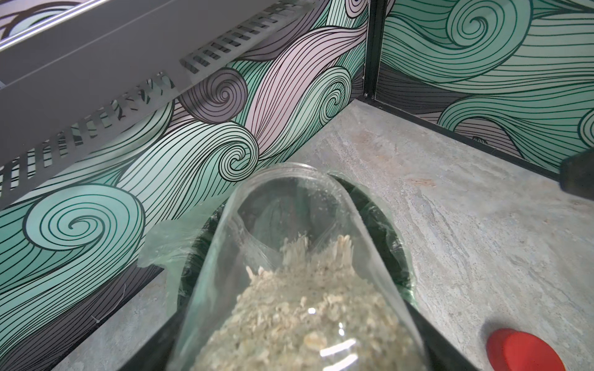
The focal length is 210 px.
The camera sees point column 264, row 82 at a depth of 443 mm.
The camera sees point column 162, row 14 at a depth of 168 mm.
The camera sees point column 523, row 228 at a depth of 381 mm.
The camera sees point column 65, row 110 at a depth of 161 mm.
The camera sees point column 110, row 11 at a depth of 238 mm.
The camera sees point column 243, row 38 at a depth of 217 mm.
